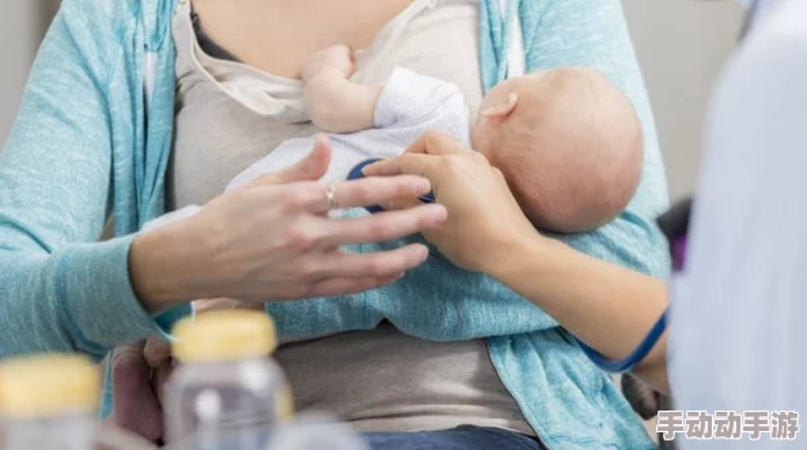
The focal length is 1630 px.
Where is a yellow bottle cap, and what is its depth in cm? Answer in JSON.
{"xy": [224, 336], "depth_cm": 81.4}
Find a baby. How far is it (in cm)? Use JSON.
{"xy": [512, 132], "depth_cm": 119.7}
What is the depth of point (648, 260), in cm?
124.6
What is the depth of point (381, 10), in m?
1.38
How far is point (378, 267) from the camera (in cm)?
110.0
